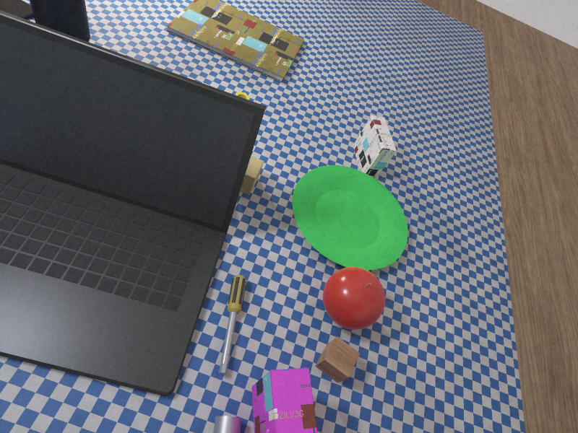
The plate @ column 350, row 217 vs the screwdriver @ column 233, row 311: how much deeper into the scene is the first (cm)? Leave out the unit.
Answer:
14.9
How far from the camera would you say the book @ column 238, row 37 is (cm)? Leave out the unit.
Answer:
77.6
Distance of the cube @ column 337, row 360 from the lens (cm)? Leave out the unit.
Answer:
43.5
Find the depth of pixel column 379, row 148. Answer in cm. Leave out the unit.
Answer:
61.3
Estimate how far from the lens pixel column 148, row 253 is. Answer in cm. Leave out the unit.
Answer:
46.2
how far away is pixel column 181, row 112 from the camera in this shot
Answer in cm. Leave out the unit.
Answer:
40.0
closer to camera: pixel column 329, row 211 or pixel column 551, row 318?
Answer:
pixel column 329, row 211
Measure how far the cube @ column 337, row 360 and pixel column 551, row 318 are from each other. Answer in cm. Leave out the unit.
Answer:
189.5
